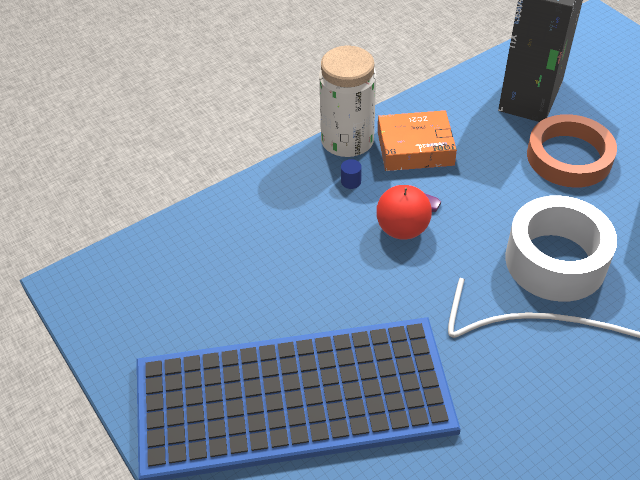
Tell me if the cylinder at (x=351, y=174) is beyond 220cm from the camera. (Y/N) N
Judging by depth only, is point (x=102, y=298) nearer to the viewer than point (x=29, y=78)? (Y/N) Y
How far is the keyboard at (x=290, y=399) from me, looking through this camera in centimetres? Measured from the camera, the keyboard at (x=290, y=399) is 81.7cm away.
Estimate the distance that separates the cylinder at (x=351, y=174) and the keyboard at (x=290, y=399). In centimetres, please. The distance from the cylinder at (x=351, y=174) to the keyboard at (x=290, y=399) is 30.0cm.
